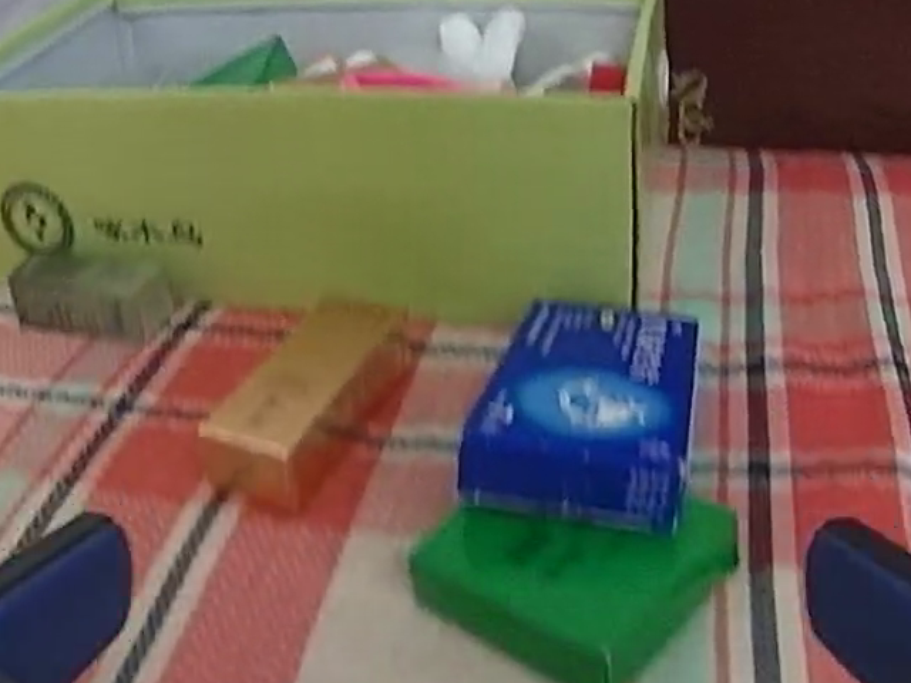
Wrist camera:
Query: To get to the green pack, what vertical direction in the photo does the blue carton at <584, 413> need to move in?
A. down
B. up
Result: A
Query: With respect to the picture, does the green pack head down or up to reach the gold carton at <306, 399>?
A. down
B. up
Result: B
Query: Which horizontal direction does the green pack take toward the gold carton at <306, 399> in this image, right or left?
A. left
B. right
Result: A
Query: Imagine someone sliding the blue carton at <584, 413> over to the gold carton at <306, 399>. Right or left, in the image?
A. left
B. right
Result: A
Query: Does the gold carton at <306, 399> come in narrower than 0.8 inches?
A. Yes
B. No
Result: B
